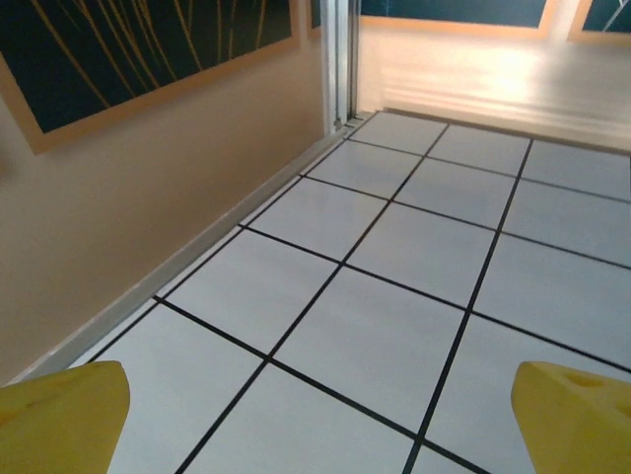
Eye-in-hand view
how far between point column 228, row 316 and point column 244, row 150
Use centimeters. Leave out the unit.
22.3
Work out whether point column 244, row 150 or point column 410, row 255 is the more distant one.
point column 244, row 150
Is the metal post seen at column 340, row 59 less than 30 centimetres away from where the picture was taken?
No
